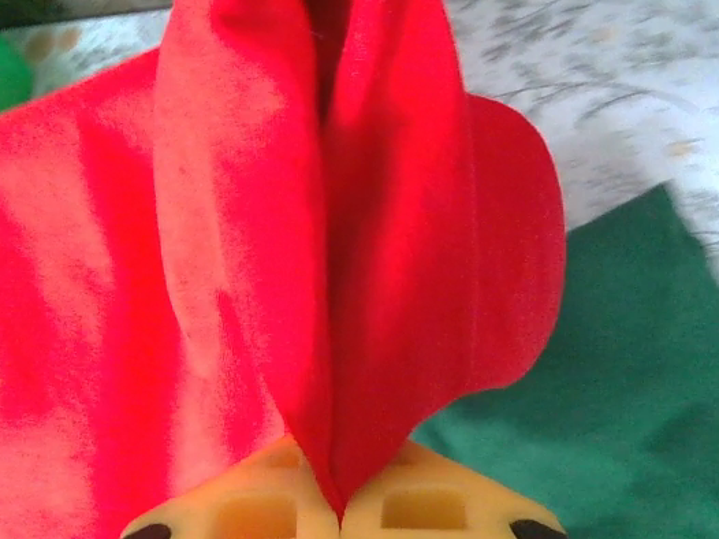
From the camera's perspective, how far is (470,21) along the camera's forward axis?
0.368 m

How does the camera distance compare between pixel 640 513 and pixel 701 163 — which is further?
pixel 701 163

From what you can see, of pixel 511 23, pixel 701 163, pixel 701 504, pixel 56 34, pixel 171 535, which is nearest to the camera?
pixel 171 535

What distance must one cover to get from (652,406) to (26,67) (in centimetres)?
58.5

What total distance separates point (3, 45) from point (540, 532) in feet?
1.920

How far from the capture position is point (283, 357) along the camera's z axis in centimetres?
6.8

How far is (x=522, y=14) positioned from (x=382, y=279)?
0.346 m

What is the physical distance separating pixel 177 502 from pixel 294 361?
24 mm

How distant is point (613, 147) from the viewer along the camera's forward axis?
1.054ft

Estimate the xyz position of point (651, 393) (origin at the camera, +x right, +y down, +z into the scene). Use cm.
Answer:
(13.7, 5.8, 25.7)

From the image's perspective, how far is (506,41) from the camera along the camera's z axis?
14.04 inches

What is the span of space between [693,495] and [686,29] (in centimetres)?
26.0

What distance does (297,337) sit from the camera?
6.8 cm

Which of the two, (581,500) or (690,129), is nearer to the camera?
(581,500)

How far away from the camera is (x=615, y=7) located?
338mm

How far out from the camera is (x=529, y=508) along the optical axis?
6.7 centimetres

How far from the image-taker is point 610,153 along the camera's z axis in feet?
1.052

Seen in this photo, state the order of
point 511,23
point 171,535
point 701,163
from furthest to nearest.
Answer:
point 511,23 > point 701,163 > point 171,535

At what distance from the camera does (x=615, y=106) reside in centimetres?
32.5

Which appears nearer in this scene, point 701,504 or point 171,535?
point 171,535

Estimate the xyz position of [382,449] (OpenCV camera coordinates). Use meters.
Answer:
(0.003, 0.025, 0.076)

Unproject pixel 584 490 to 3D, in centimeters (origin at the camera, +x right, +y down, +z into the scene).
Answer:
(10.4, 10.2, 25.3)
